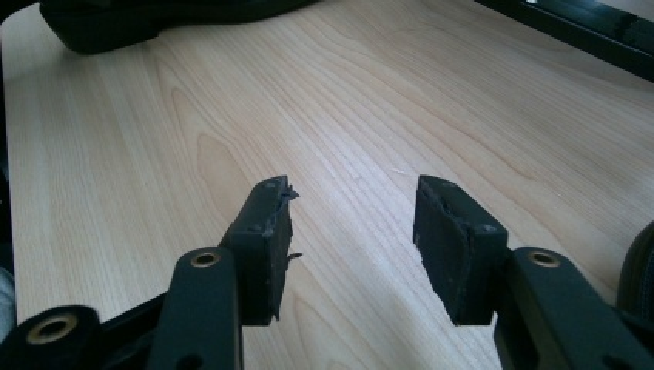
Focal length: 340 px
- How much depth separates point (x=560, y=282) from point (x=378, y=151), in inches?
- 5.1 inches, approximately.
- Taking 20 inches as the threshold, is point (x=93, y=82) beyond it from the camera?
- no
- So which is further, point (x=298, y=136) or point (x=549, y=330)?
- Point (x=298, y=136) is the more distant one.
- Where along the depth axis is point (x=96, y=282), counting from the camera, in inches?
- Depth: 6.9 inches.
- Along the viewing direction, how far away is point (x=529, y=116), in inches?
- Its depth is about 7.4 inches.
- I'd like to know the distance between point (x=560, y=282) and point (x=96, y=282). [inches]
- Just about 8.0 inches.
